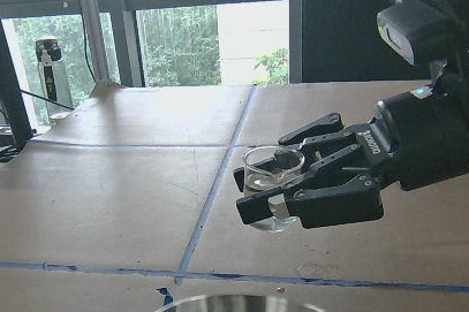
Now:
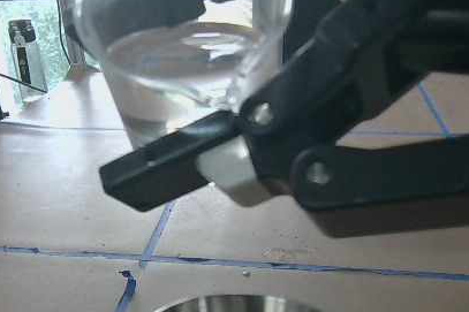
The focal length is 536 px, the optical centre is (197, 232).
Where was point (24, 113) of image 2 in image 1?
[54, 131]
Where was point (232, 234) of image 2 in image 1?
[263, 249]
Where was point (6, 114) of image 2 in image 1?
[34, 131]
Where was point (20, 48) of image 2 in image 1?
[46, 67]
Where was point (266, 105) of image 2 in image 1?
moved
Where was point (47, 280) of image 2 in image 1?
[87, 297]
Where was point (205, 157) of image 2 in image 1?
moved
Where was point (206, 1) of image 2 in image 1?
moved
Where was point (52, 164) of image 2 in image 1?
[83, 181]
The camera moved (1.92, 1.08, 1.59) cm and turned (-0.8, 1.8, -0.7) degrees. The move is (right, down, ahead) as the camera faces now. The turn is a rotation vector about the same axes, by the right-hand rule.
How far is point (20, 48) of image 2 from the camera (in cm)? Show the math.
Same point in image 1: (46, 67)
Lens distortion: small
Without the rotation = (46, 67) rotated by (0.8, -1.8, 0.7) degrees = (29, 55)
Disparity in x = 29 - 20 = 9 px, too small to triangulate
Depth ~ 126.5 cm
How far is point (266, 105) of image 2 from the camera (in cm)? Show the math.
Same point in image 1: it moved, so can't triangulate
Depth ~ 12.4 cm
